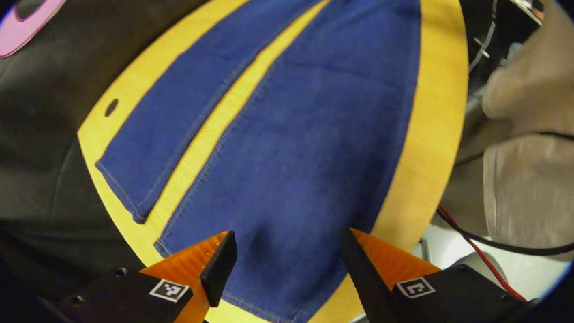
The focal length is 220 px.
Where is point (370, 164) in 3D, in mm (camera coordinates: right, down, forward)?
(78, 4, 194)

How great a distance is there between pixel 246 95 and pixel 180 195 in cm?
16.0

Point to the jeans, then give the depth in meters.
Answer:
(287, 130), 0.227 meters

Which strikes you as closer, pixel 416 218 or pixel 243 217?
pixel 416 218

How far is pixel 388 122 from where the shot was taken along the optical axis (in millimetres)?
204

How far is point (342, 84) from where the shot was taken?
0.234 meters

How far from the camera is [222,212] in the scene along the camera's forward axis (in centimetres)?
20.9

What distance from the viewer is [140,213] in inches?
9.05

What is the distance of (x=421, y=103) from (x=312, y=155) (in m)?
0.142

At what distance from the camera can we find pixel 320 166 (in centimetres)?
20.5

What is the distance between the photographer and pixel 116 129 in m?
0.318

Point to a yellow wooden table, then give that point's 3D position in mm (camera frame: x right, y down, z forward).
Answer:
(436, 103), at (171, -72, 197)

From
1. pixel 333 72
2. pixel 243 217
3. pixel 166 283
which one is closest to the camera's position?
pixel 166 283

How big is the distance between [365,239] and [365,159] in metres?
0.096

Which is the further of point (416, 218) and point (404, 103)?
point (404, 103)

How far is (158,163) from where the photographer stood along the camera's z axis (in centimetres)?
25.4

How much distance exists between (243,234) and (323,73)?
226 millimetres

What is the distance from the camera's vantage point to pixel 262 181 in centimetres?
21.2

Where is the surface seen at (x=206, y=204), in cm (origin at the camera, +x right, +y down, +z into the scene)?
(-8.5, 5.2, 21.7)
